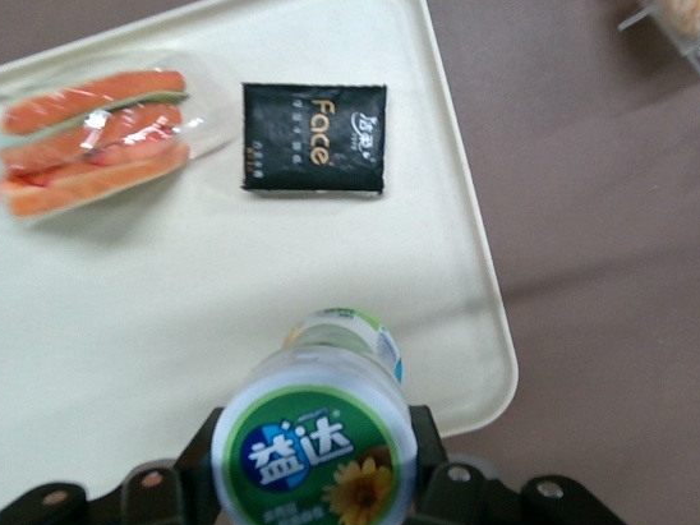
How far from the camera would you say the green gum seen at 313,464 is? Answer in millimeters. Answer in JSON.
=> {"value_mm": 124}
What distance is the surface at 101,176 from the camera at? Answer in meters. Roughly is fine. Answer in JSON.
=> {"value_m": 0.22}
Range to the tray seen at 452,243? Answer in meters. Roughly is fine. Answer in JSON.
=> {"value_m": 0.28}
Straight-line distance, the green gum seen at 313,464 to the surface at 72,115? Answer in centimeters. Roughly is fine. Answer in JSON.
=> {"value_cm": 17}
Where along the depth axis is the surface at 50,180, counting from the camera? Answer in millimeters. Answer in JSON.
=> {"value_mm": 196}
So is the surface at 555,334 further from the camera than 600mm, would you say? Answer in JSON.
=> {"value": false}
